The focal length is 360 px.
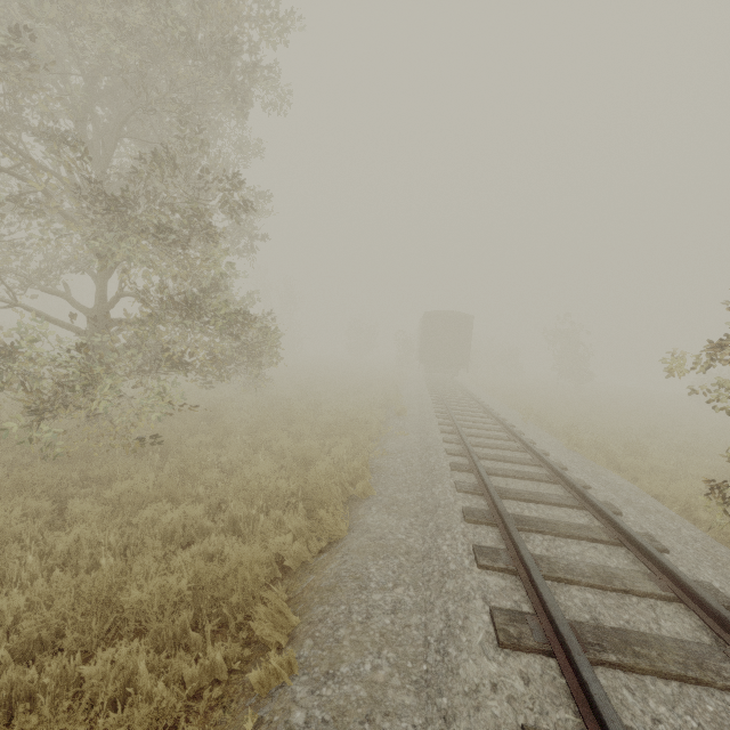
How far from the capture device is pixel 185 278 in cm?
655

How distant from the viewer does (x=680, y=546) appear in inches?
195

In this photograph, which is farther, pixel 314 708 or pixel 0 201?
pixel 0 201

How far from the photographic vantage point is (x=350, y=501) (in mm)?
6102

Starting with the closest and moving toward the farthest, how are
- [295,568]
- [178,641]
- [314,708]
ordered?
[314,708], [178,641], [295,568]

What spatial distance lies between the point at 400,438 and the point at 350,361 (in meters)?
33.3

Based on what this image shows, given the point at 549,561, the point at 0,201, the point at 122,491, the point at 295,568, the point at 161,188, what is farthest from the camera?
the point at 161,188

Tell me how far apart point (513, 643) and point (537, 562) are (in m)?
1.35

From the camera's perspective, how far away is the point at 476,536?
4582 mm

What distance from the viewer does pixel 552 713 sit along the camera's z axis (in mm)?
2383

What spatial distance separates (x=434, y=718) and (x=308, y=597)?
1.71 meters

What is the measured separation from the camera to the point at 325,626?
10.4ft

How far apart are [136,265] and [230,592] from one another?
588cm

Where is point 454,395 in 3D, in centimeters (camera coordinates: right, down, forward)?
(450, 152, 1834)

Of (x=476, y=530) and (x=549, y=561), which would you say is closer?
(x=549, y=561)

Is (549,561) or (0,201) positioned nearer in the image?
(549,561)

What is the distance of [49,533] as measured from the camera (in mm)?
4605

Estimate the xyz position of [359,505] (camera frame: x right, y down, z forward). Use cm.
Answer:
(-8, 221, 571)

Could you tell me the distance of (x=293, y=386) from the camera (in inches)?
701

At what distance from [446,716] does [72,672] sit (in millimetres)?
2851

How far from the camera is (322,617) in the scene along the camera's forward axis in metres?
3.29

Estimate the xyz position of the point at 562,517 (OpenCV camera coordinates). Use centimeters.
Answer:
(291, 224, 537)
